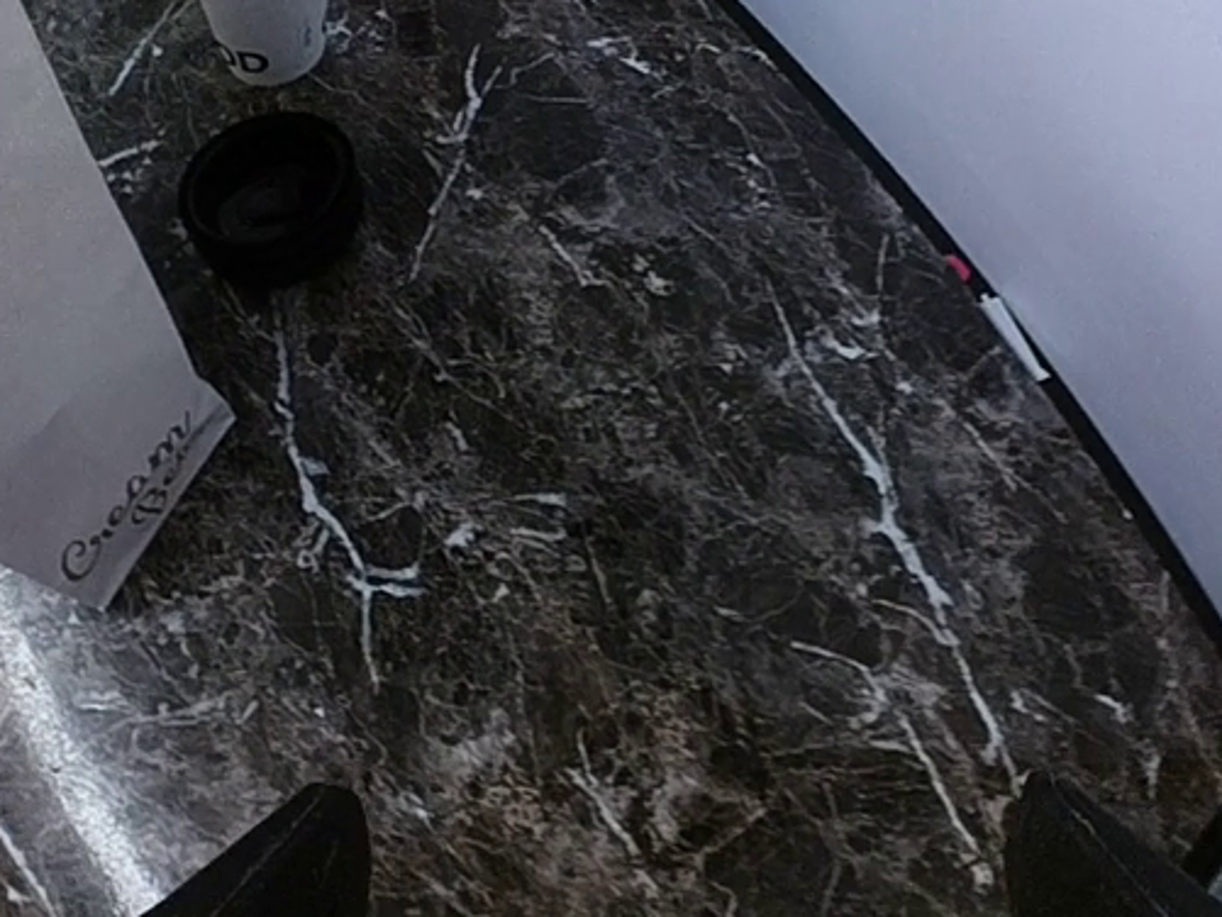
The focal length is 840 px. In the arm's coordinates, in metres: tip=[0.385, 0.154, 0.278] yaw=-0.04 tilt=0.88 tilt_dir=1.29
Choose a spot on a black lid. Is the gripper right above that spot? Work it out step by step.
Black lid: pixel (271, 193)
Going straight down, the gripper lands at: (518, 771)
Gap right in the picture ~ -0.144 m
Gap up in the picture ~ 0.254 m
Picture right, in the arm's axes = (cos(yaw), sin(yaw)) = (cos(-0.04), sin(-0.04)) = (0.999, -0.040)
Picture up, in the arm's axes = (-sin(yaw), cos(yaw)) = (0.040, 0.999)
Move = gap right * picture right + gap up * picture up = -0.144 * (0.999, -0.040) + 0.254 * (0.040, 0.999) = (-0.134, 0.260) m
Goal = tip + move = (0.385, 0.154) + (-0.134, 0.260) = (0.251, 0.414) m
Length of the move = sqrt((-0.134)**2 + 0.260**2) = 0.292 m
Lined up (within 0.02 m)? 0.292 >= 0.02, so no
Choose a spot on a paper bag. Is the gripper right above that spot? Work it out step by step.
Paper bag: pixel (76, 420)
Going straight down, the gripper lands at: (518, 771)
Gap right in the picture ~ -0.166 m
Gap up in the picture ~ 0.098 m
Picture right, in the arm's axes = (cos(yaw), sin(yaw)) = (cos(-0.04), sin(-0.04)) = (0.999, -0.040)
Picture up, in the arm's axes = (-sin(yaw), cos(yaw)) = (0.040, 0.999)
Move = gap right * picture right + gap up * picture up = -0.166 * (0.999, -0.040) + 0.098 * (0.040, 0.999) = (-0.162, 0.105) m
Goal = tip + move = (0.385, 0.154) + (-0.162, 0.105) = (0.223, 0.259) m
Length of the move = sqrt((-0.162)**2 + 0.105**2) = 0.193 m
Lined up (within 0.02 m)? 0.193 >= 0.02, so no
